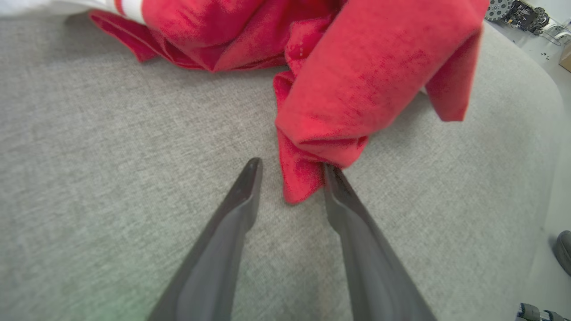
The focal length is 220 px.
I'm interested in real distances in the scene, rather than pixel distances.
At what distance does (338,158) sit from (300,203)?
26mm

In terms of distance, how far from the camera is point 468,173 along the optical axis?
13.7 centimetres

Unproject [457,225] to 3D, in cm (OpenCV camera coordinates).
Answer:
(9.4, 4.0, 11.6)

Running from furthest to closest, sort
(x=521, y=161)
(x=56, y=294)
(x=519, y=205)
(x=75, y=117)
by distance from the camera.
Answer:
(x=521, y=161)
(x=519, y=205)
(x=75, y=117)
(x=56, y=294)

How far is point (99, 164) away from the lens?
3.15 inches

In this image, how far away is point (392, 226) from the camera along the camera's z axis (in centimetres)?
10.3

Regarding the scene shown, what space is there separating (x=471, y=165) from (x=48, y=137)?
22.4cm

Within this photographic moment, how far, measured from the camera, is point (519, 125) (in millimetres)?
190

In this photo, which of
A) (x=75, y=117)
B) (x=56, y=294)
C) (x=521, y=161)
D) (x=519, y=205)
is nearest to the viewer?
(x=56, y=294)

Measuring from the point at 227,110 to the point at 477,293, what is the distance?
15.3 cm

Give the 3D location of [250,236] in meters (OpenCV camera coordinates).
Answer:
(-0.013, 0.032, 0.083)

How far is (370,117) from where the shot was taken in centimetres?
7.1

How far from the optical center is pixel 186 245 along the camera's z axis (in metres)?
0.076

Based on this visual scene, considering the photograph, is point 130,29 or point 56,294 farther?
point 130,29

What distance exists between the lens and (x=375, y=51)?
62 mm

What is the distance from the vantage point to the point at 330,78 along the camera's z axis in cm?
7.1

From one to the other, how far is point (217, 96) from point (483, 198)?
0.553 feet

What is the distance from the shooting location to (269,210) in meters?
0.090

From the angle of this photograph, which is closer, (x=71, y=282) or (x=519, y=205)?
(x=71, y=282)

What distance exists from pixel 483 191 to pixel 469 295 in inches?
2.65

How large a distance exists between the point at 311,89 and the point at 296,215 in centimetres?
5.1

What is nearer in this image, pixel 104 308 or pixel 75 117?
pixel 104 308

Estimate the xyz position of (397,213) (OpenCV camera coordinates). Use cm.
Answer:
(5.5, 3.0, 10.7)
